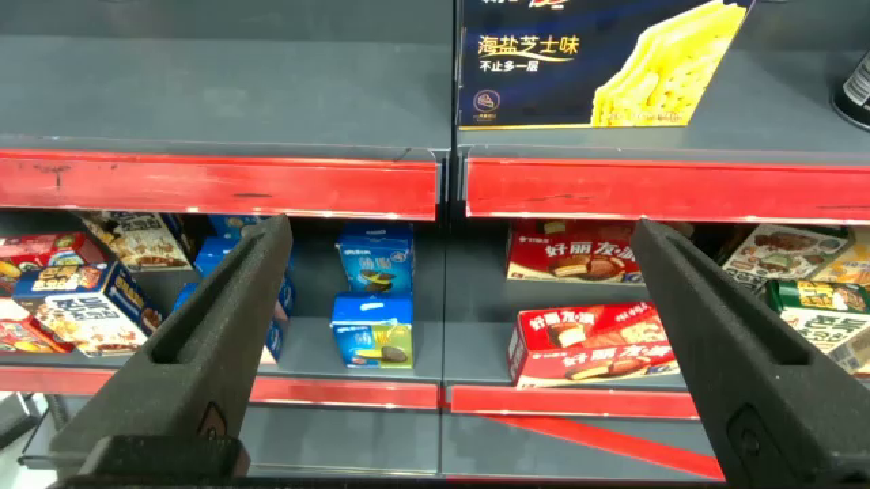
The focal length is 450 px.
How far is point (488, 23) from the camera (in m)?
0.267
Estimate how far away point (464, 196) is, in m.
0.323
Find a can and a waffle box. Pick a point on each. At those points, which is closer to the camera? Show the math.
Can: at (850, 101), depth ≈ 31.1 cm
Waffle box: at (89, 304), depth ≈ 54.3 cm
Compare the depths: 31.1 < 54.3
Closer to the camera: can
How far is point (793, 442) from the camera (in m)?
0.067
